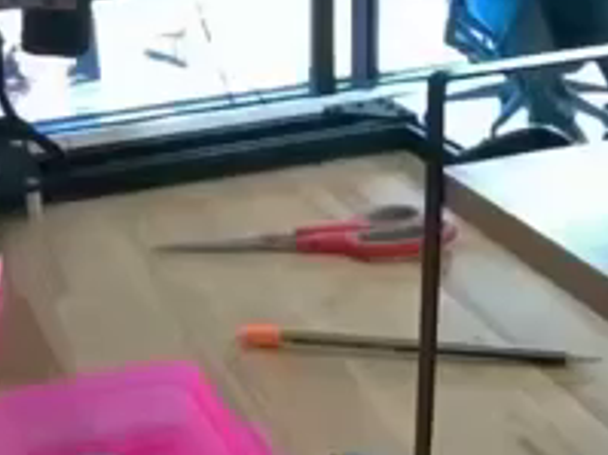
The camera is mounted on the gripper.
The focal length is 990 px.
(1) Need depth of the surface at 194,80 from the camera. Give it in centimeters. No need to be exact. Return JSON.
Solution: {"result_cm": 349}
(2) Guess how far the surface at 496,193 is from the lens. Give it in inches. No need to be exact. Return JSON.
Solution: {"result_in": 13}
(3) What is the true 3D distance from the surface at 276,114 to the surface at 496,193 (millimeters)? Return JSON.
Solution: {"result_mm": 587}
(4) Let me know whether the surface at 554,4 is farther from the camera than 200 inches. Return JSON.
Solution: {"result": false}
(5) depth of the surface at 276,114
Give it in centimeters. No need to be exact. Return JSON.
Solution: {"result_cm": 90}
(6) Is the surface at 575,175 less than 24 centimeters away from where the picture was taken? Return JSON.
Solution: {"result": false}
